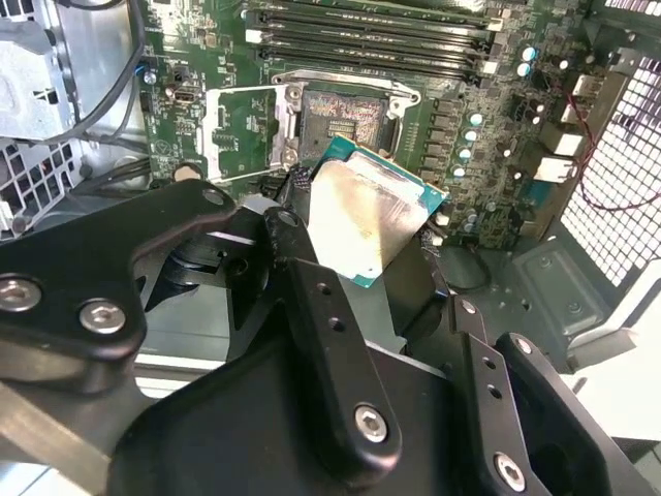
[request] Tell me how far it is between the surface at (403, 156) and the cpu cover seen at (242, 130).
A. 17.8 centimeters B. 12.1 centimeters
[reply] B. 12.1 centimeters
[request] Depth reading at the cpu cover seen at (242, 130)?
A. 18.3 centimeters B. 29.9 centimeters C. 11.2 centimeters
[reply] B. 29.9 centimeters
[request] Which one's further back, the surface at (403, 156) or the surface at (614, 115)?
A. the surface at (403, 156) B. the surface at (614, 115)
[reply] A. the surface at (403, 156)
